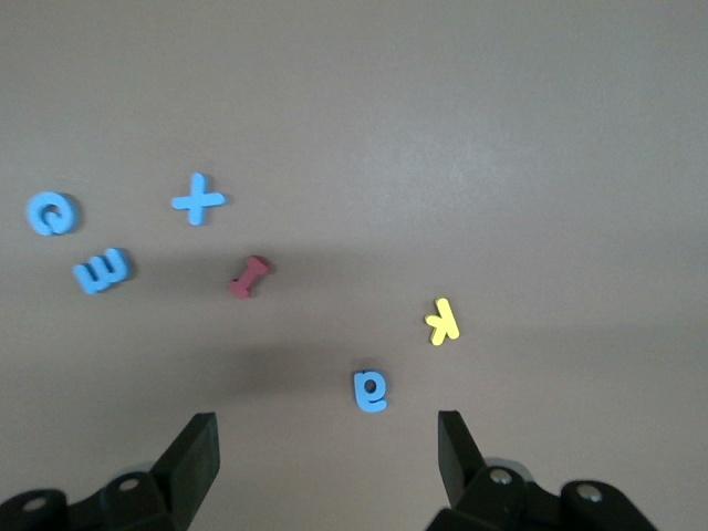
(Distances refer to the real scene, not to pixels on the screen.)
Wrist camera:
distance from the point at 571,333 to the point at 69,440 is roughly 41 centimeters
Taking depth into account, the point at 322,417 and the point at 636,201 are 29 centimeters apart.
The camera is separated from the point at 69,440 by 34 centimeters.
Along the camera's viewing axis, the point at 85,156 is 31 centimeters out.
